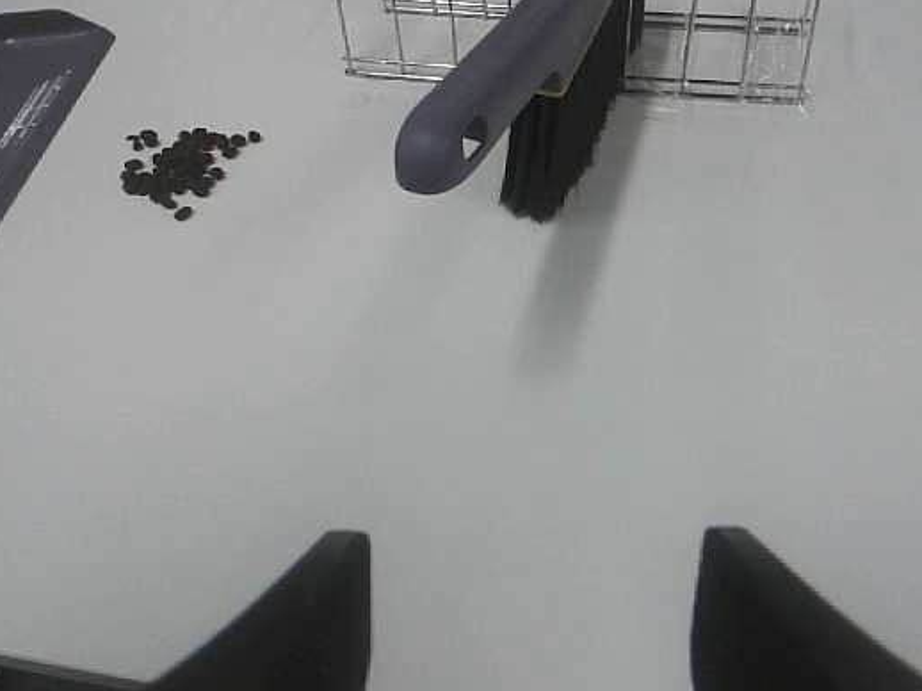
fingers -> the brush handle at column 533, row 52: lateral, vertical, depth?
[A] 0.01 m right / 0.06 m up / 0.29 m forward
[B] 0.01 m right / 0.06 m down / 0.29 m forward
A
